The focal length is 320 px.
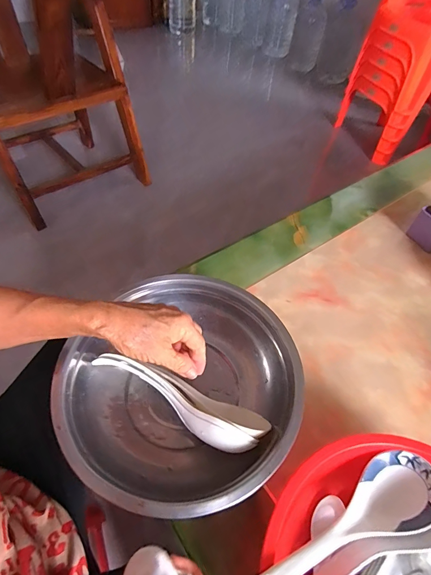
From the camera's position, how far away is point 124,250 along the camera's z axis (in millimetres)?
1308

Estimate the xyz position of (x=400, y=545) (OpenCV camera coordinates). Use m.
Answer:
(0.155, 0.217, 0.271)

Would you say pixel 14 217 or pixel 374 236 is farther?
pixel 14 217

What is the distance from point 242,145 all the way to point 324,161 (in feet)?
2.292

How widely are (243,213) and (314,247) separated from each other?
0.875m

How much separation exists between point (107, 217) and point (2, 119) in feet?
1.520

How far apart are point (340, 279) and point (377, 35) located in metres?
1.610

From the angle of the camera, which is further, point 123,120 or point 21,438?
point 123,120

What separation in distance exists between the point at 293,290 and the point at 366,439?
0.251 m

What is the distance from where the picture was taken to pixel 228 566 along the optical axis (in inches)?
12.27

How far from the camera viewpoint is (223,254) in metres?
0.557

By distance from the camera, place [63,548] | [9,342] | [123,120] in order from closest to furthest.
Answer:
[9,342], [63,548], [123,120]

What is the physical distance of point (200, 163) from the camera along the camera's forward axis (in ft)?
5.221

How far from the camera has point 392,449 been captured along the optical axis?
0.315 metres

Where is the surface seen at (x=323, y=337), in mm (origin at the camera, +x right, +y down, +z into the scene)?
(158, 73, 474)

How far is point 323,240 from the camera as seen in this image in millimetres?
603

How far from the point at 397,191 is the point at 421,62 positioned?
1092 mm

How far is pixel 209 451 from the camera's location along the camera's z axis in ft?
1.177

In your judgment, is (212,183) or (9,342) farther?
(212,183)

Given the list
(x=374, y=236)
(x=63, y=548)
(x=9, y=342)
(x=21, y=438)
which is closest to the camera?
(x=9, y=342)

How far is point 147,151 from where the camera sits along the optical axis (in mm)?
1681

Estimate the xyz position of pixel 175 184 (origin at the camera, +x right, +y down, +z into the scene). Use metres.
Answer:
(-0.188, -0.477, 1.503)

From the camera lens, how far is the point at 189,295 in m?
0.442
